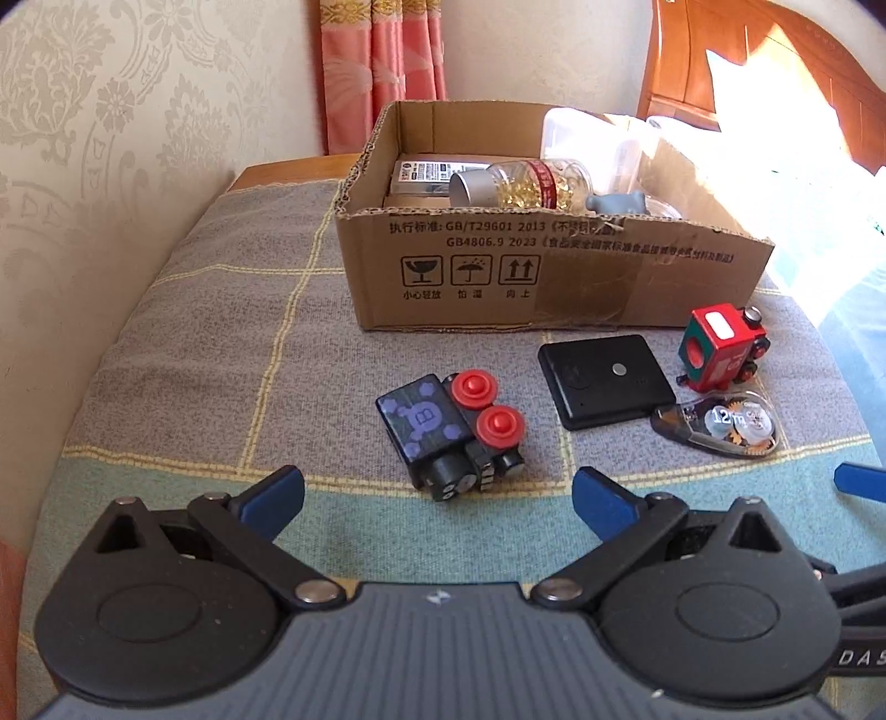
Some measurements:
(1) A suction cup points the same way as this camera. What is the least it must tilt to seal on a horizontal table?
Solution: 40 deg
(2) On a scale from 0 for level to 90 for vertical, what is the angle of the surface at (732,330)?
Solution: 9 deg
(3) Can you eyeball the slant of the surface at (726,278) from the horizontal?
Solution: 90 deg
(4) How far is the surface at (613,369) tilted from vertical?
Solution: 88 deg
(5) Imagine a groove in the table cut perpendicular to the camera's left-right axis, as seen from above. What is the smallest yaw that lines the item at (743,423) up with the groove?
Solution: 89 deg
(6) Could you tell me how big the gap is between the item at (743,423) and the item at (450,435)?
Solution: 75 millimeters
